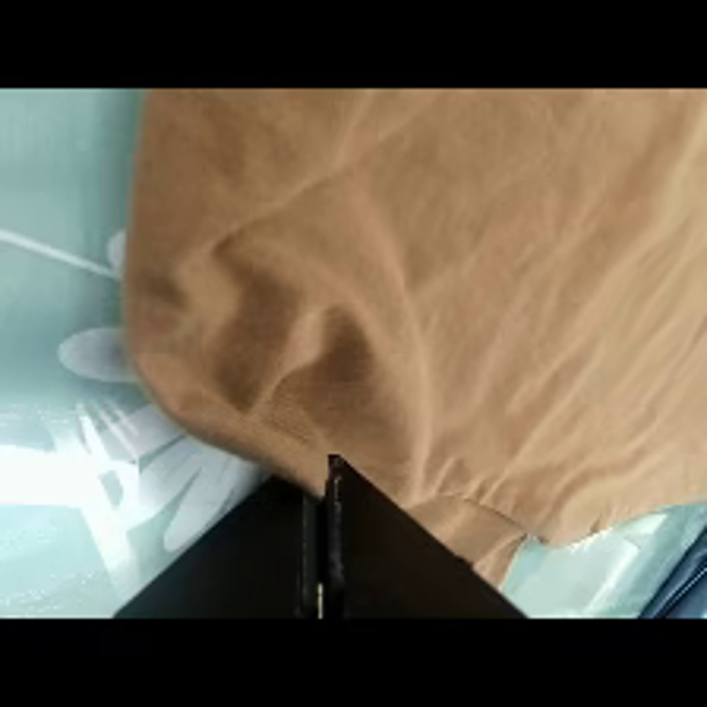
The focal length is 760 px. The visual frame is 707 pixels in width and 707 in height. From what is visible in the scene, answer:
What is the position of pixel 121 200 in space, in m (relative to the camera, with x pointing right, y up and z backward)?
(-0.037, 0.029, -0.134)

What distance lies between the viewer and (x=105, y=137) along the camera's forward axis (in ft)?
0.415

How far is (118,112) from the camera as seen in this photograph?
0.126 metres

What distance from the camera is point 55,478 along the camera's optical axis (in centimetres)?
15.5

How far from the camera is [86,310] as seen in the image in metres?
0.140

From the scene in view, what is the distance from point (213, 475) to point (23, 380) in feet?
0.195

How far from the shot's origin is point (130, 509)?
0.173m

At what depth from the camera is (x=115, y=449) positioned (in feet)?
0.530

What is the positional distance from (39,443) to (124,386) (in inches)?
0.77

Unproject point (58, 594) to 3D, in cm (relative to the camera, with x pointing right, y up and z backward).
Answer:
(-6.2, -5.2, -17.3)

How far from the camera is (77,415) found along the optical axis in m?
0.151

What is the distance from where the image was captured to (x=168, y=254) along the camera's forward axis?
14.3 centimetres

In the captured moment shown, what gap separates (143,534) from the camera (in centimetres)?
18.0

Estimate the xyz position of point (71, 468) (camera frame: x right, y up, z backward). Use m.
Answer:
(-0.053, -0.021, -0.156)

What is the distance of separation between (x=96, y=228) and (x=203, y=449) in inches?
2.52

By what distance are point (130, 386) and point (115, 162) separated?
48mm

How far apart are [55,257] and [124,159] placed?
0.021 m

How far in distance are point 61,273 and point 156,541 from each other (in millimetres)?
78

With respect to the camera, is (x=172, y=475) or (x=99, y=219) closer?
(x=99, y=219)

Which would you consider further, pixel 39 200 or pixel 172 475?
pixel 172 475

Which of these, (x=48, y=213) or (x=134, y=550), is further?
(x=134, y=550)
